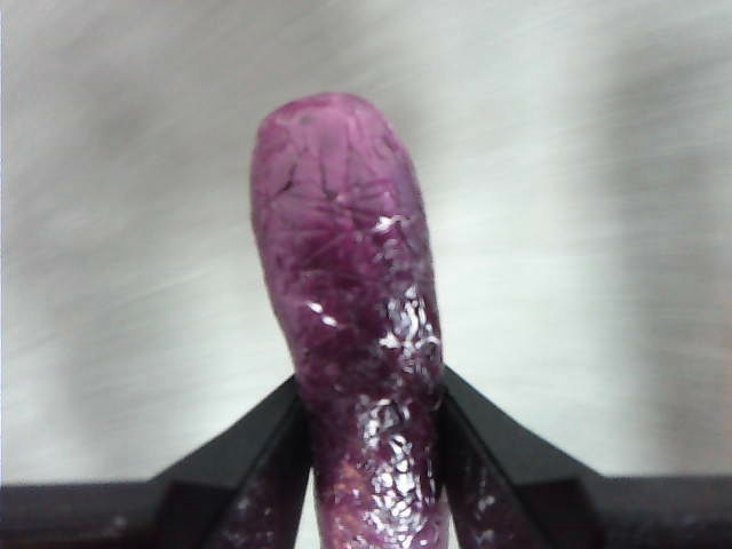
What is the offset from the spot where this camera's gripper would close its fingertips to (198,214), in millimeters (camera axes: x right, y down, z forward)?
(-66, -50, 62)

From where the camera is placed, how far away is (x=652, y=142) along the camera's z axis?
0.24 meters

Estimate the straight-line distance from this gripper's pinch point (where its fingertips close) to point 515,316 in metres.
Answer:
0.12

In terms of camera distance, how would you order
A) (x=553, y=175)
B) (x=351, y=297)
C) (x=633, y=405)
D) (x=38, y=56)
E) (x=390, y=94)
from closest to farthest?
(x=351, y=297)
(x=38, y=56)
(x=390, y=94)
(x=553, y=175)
(x=633, y=405)

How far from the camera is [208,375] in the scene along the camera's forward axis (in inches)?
7.91

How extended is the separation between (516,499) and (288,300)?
0.161 feet

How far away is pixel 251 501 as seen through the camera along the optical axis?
8.1cm

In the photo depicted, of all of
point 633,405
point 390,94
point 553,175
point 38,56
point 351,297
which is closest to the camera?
point 351,297

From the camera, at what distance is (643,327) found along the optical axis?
250 mm

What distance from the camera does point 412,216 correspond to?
0.09 metres

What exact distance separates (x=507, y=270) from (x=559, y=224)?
32mm

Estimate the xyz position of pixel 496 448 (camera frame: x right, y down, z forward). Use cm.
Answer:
(2.0, 2.9, 8.7)

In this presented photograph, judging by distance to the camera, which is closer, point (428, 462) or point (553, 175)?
point (428, 462)

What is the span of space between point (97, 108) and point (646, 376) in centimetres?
26.3

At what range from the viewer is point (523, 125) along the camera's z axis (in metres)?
0.23

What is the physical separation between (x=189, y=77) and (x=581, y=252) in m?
0.18

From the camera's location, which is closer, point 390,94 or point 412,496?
point 412,496

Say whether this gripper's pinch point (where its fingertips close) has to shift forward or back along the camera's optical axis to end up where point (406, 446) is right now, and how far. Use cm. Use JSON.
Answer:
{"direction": "back", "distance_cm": 3.3}

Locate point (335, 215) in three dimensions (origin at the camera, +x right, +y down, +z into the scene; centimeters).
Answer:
(-0.7, -1.0, 8.8)

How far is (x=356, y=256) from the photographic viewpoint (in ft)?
0.29

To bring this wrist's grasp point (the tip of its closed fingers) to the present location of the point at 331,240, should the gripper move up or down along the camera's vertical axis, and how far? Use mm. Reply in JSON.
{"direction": "up", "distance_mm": 33}

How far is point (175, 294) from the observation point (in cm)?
19.5

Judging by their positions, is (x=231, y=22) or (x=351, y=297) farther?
(x=231, y=22)

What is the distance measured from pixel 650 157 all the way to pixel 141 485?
9.79 inches

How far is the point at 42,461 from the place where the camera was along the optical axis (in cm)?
18.8

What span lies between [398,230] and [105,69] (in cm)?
14.8

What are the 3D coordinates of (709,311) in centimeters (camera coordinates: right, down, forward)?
(16.5, 1.8, 25.6)
